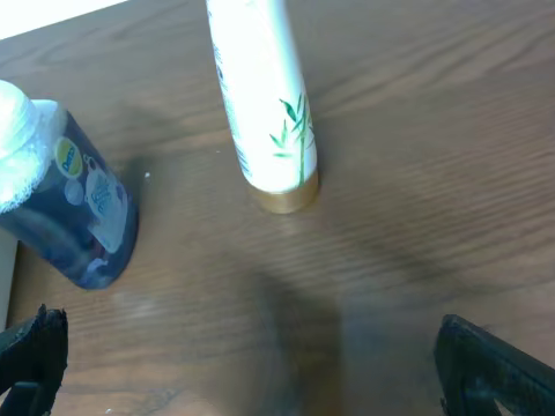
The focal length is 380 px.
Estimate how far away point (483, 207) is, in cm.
22.4
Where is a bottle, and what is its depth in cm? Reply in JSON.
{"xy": [259, 74], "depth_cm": 17.2}
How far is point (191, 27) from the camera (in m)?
0.440
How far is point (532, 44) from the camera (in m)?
0.296
